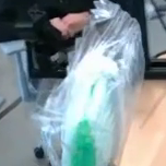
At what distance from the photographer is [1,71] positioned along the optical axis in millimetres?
3720

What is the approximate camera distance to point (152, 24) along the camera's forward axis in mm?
782

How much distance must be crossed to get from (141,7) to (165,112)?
8.90 inches

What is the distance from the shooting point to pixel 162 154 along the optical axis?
1.756 feet

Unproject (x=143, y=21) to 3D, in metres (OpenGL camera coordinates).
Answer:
(0.121, 0.124, -0.750)

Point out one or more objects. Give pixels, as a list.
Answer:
- wrapper (90, 99)

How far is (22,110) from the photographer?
108.80 inches

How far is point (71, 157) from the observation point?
2.78 inches

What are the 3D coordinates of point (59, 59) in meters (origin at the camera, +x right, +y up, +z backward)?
(-0.061, 0.058, -0.904)

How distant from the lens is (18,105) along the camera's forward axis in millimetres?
2863

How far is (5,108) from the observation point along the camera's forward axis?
9.381 feet

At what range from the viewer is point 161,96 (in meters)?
0.71
